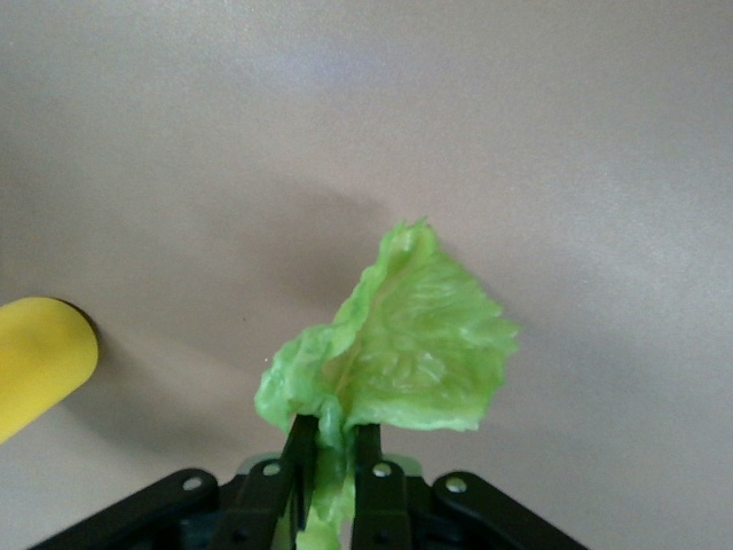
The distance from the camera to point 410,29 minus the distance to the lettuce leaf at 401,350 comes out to 27mm.
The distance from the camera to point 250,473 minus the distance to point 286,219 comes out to -74mm.
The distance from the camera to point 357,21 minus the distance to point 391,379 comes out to 29mm.
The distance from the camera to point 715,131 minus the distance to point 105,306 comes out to -28mm.
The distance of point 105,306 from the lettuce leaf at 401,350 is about 147mm.
